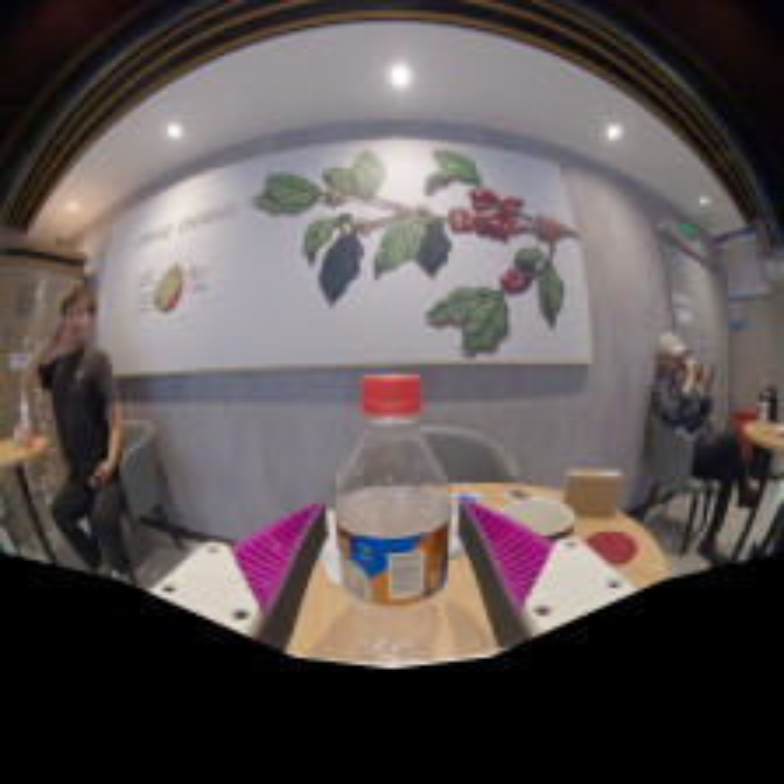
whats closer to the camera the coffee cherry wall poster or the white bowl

the white bowl

